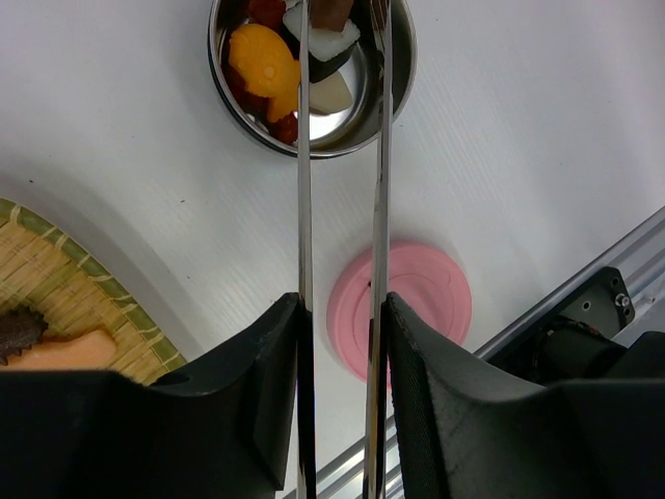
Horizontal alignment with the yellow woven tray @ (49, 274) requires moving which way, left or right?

left

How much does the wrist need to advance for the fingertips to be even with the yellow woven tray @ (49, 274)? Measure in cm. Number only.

6.5

